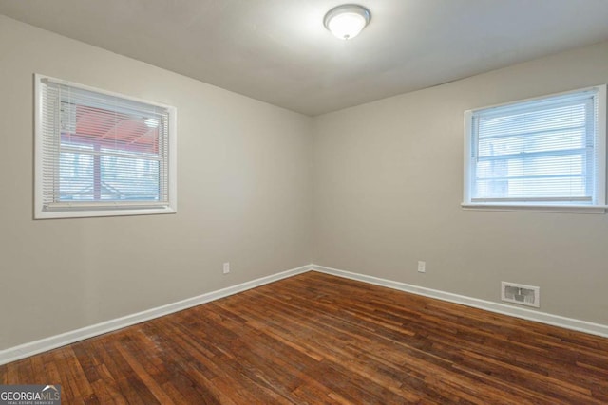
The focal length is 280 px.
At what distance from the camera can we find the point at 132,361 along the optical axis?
2.03 metres

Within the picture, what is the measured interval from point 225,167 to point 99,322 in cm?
195

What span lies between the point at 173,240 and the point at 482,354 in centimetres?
294

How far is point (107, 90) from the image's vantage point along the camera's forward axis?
2475 millimetres

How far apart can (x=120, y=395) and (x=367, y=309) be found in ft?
7.21

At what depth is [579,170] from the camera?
2508 mm

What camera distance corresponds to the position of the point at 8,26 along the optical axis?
2.02m

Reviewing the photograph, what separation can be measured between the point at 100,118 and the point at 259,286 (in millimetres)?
2562

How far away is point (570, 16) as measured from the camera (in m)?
2.00

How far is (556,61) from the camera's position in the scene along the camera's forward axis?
255cm

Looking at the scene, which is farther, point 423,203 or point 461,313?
point 423,203

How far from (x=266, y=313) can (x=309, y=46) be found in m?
2.58

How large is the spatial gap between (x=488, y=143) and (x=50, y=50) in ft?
13.4

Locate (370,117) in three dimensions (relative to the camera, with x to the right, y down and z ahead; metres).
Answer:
(0.92, -1.18, 3.83)

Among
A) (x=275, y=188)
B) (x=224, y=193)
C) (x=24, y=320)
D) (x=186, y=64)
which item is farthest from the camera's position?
(x=275, y=188)

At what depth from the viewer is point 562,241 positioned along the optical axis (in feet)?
8.36

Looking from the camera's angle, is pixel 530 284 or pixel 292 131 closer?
pixel 530 284

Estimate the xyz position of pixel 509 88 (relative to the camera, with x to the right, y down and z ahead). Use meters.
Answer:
(2.06, -1.14, 2.79)

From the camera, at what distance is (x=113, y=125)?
2.55m

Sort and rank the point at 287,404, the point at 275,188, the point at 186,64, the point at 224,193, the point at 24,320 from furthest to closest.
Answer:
the point at 275,188 > the point at 224,193 > the point at 186,64 > the point at 24,320 > the point at 287,404

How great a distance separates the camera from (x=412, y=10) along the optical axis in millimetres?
1933

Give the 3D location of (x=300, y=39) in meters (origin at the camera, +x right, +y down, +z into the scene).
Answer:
(-0.03, -1.34, 2.29)

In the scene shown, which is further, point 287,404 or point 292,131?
point 292,131
